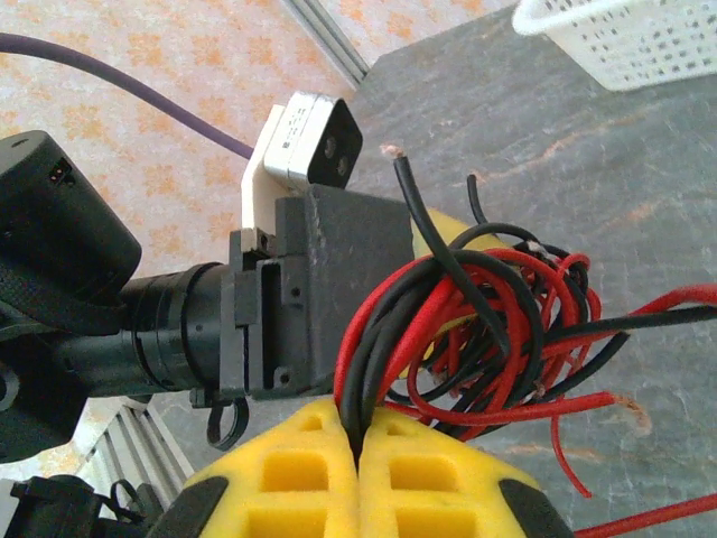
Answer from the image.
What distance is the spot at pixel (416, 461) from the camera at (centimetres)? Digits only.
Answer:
7.1
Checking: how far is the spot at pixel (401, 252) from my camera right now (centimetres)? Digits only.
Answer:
12.4
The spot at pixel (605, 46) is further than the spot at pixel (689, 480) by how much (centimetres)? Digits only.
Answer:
11.1
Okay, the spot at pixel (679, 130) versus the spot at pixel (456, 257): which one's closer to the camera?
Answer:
spot at pixel (456, 257)
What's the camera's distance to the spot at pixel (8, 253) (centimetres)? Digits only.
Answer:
14.7
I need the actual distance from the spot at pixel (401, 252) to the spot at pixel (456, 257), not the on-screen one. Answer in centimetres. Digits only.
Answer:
2.9
